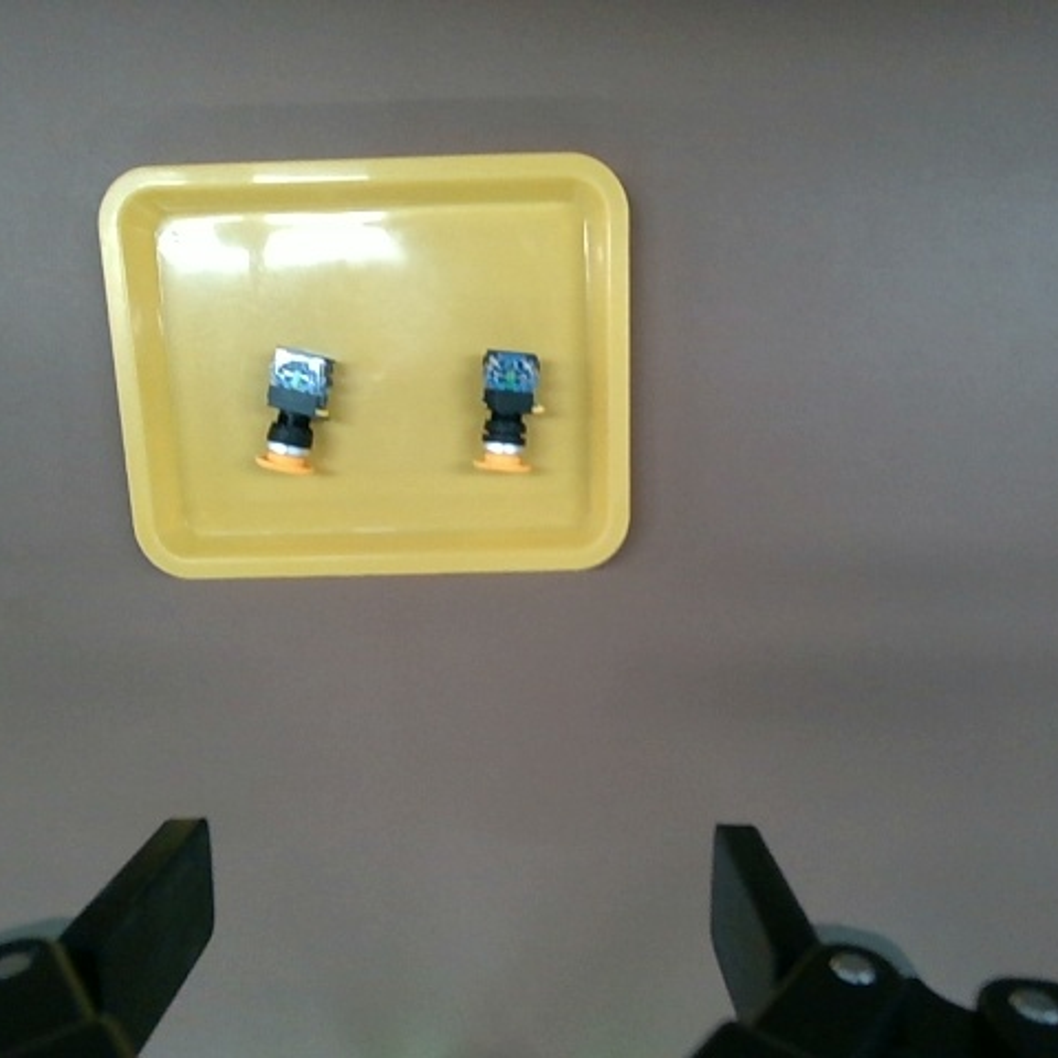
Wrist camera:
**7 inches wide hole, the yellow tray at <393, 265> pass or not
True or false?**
false

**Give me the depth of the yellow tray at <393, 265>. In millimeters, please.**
567

